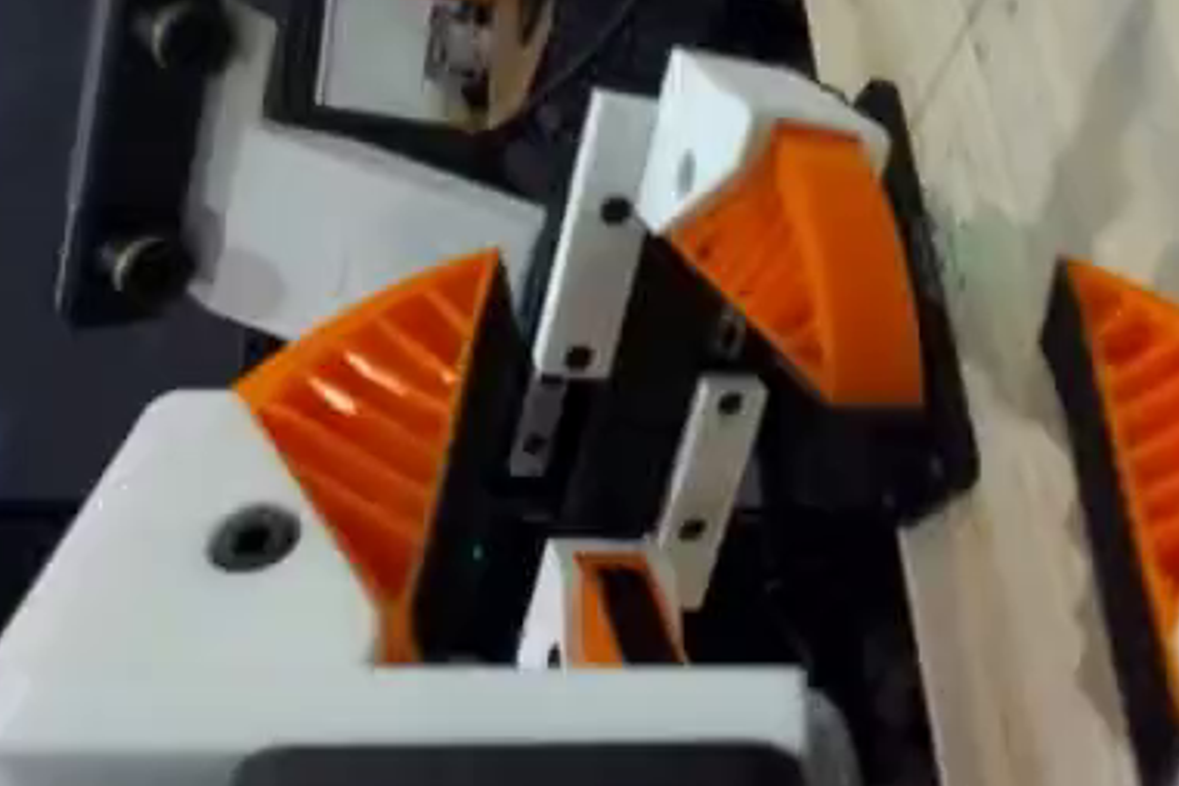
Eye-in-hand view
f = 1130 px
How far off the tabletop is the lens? 25.9 cm
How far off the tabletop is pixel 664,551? 15.5 cm
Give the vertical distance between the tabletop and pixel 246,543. 25.8 cm
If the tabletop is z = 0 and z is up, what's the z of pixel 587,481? 17.8 cm
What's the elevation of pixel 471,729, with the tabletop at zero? 24.4 cm
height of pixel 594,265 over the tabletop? 18.8 cm
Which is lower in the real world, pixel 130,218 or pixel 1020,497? pixel 1020,497
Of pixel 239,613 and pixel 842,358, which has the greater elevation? pixel 239,613
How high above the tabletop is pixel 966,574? 0.0 cm
